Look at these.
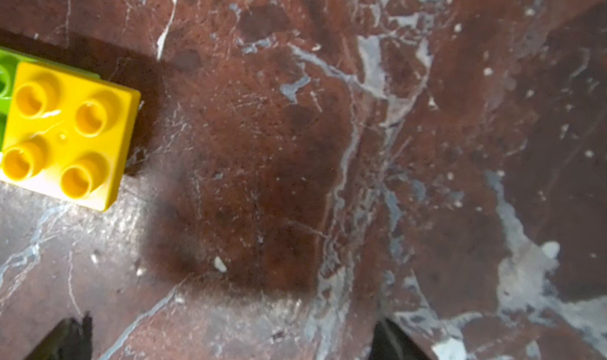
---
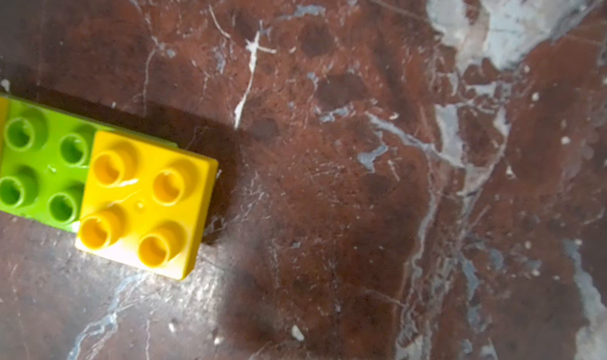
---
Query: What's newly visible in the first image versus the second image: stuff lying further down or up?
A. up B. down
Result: B
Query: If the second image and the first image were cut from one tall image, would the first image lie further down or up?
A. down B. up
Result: A
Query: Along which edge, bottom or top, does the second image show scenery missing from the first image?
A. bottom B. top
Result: B
